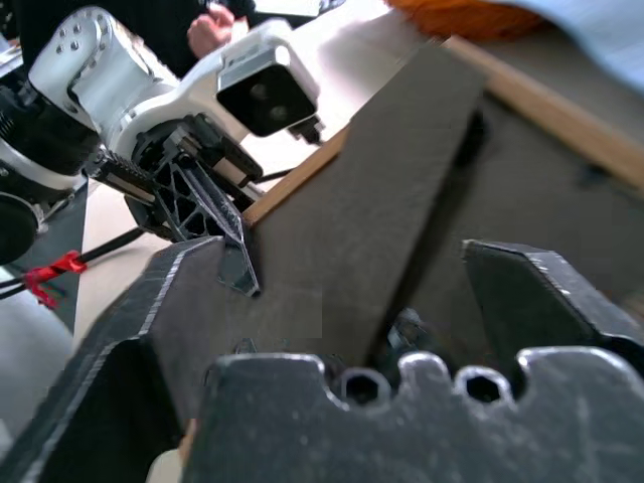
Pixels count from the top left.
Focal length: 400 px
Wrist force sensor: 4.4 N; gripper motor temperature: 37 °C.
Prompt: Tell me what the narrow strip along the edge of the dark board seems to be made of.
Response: It seems to be made of light brown wood.

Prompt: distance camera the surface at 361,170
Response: About 14.6 cm.

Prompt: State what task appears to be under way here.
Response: Robot grippers seem to be handling or working around a flat, dark panel on a table, though the exact goal isn't clear.

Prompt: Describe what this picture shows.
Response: A close-up view past a dark gripper shows a white and black robot arm beside a dark panel with wooden edging, with a cable tied in red and part of a person's hand in the background.

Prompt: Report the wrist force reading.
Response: 4.4 N

